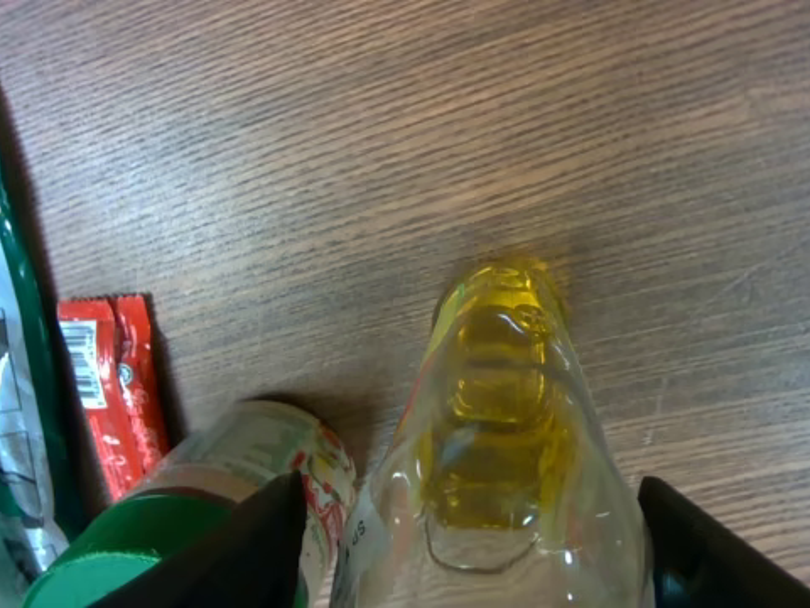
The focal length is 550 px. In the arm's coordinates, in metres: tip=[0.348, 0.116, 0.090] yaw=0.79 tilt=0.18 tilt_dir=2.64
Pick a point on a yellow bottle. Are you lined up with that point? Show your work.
Yellow bottle: at (495, 521)
Spot straight below the gripper: (467, 504)
Offset right in the image ≈ 0.004 m
Offset up in the image ≈ 0.010 m, ignoring height (the point only appears below the landing spot because of the viewpoint)
Image right, in the arm's axes = (cos(yaw), sin(yaw)) = (cos(0.79), sin(0.79)) = (0.704, 0.710)
Image up, in the arm's axes = (-sin(yaw), cos(yaw)) = (-0.710, 0.704)
Move = offset right * image right + offset up * image up = 0.004 * (0.704, 0.710) + 0.010 * (-0.710, 0.704) = (-0.004, 0.010) m
New position = tip + move = (0.348, 0.116) + (-0.004, 0.010) = (0.344, 0.126) m
Distance to move = sqrt((-0.004)^2 + 0.010^2) = 0.011 m
Lined up (within 0.02 m)? 0.011 < 0.02, so yes
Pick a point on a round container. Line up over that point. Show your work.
Round container: at (265, 439)
Spot straight below the gripper: (467, 504)
Offset right in the image ≈ -0.069 m
Offset up in the image ≈ -0.029 m, ignoring height (the point only appears above the landing spot because of the viewpoint)
Image right, in the arm's axes = (cos(yaw), sin(yaw)) = (cos(0.79), sin(0.79)) = (0.704, 0.710)
Image up, in the arm's axes = (-sin(yaw), cos(yaw)) = (-0.710, 0.704)
Move = offset right * image right + offset up * image up = -0.069 * (0.704, 0.710) + (-0.029) * (-0.710, 0.704) = (-0.028, -0.069) m
New position = tip + move = (0.348, 0.116) + (-0.028, -0.069) = (0.320, 0.047) m
Distance to move = sqrt((-0.028)^2 + (-0.069)^2) = 0.074 m
Lined up already (within 0.02 m)? 0.074 >= 0.02, so no
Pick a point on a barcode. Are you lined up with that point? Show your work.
Barcode: at (78, 330)
Spot straight below the gripper: (467, 504)
Offset right in the image ≈ -0.147 m
Offset up in the image ≈ -0.001 m
Image right, in the arm's axes = (cos(yaw), sin(yaw)) = (cos(0.79), sin(0.79)) = (0.704, 0.710)
Image up, in the arm's axes = (-sin(yaw), cos(yaw)) = (-0.710, 0.704)
Move = offset right * image right + offset up * image up = -0.147 * (0.704, 0.710) + (-0.001) * (-0.710, 0.704) = (-0.103, -0.105) m
New position = tip + move = (0.348, 0.116) + (-0.103, -0.105) = (0.245, 0.011) m
Distance to move = sqrt((-0.103)^2 + (-0.105)^2) = 0.147 m
Lined up (within 0.02 m)? 0.147 >= 0.02, so no
